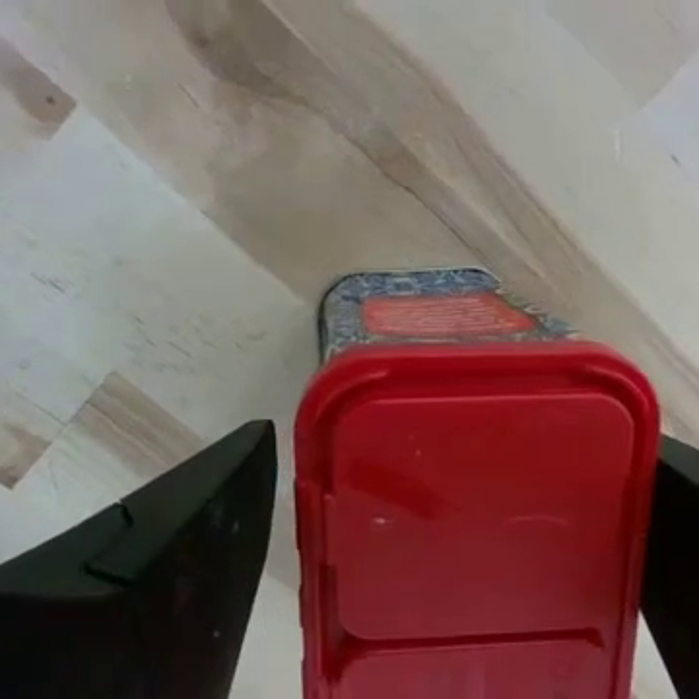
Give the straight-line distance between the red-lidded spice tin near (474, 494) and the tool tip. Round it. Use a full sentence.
The red-lidded spice tin near (474, 494) is located 0.03 metres from the end effector's fingertips.

